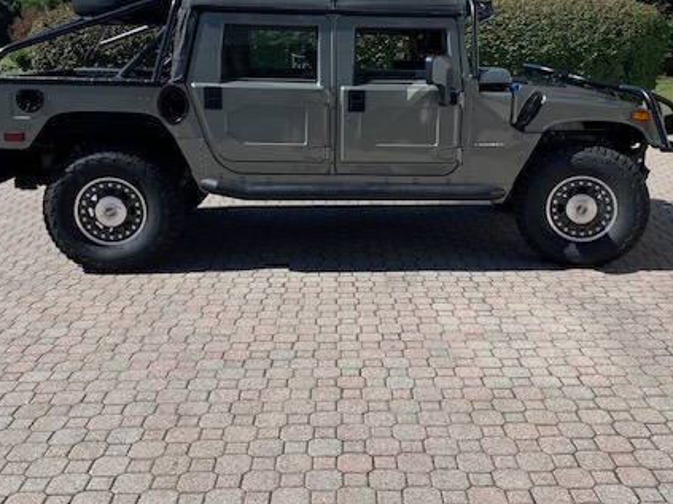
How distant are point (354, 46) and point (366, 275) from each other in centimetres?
167

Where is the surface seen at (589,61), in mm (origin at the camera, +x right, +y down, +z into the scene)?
(4259, -3211, 13755)

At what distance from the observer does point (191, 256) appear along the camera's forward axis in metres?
6.60

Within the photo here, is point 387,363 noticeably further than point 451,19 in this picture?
No

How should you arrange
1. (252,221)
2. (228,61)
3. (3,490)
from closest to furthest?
(3,490), (228,61), (252,221)

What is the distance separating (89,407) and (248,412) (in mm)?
764

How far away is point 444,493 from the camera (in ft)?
10.8

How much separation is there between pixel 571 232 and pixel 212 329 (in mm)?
2832

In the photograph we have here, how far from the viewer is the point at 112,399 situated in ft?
13.5

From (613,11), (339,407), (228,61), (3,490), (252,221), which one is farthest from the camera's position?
(613,11)

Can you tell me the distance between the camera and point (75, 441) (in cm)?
372

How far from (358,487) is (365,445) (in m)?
0.34

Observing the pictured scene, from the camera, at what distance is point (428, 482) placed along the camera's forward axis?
3381 mm

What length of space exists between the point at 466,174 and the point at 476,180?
9cm

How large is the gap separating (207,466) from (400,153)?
315 cm

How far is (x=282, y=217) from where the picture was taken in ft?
26.2

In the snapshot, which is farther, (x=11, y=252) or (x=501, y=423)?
(x=11, y=252)

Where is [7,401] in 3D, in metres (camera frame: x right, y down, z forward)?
(-1.59, 0.72, 4.10)

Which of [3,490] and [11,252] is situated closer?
[3,490]

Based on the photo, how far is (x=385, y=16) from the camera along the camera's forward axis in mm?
5941

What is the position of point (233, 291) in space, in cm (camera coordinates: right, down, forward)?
(-71, 27, 574)

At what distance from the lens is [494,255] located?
21.8 ft

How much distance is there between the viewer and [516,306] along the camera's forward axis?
5.44m
